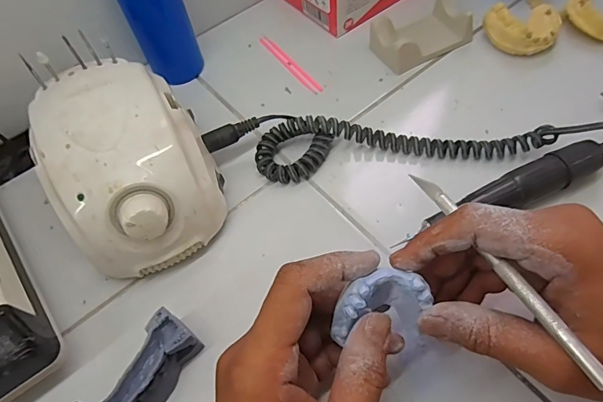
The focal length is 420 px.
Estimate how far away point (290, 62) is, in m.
0.41
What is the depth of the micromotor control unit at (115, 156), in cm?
30.5
